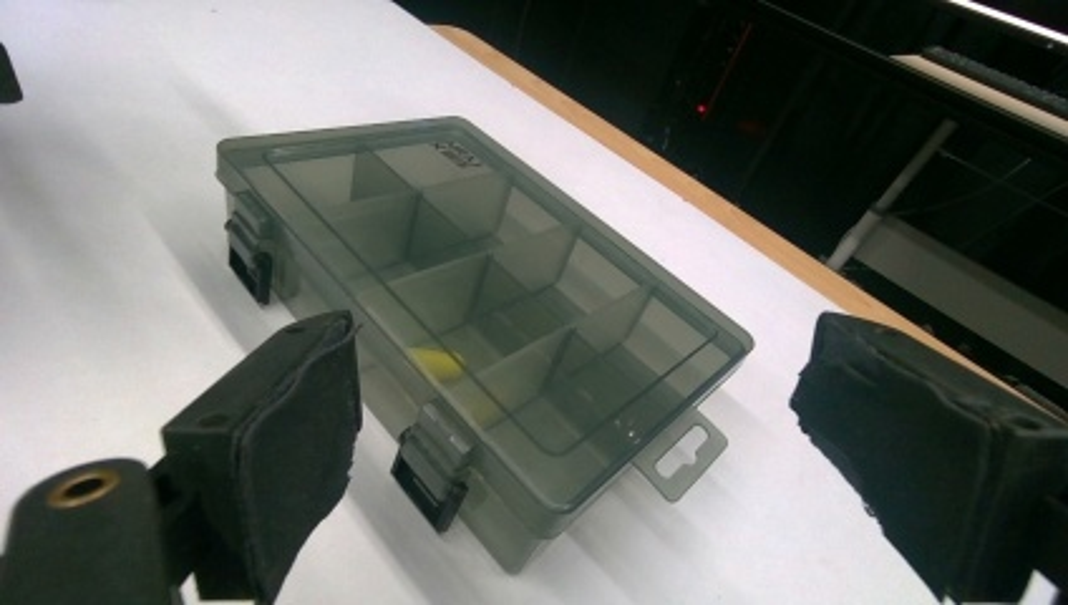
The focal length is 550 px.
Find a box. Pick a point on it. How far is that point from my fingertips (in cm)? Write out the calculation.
Where the fingertips would meet: pixel (576, 345), depth ≈ 11.2 cm
Box: pixel (547, 354), depth ≈ 20.2 cm
Forward = object depth - fingertip depth = 20.2 - 11.2 = 9.0 cm
Right of the fingertips ≈ -0.3 cm
Down from the fingertips ≈ 1.0 cm
Straight-line distance = √(forward² + right² + down²) = √(9.0² + (-0.3)² + 1.0²) = 9.1 cm
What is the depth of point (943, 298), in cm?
145.9
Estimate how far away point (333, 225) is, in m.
0.20
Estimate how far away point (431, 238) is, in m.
0.25
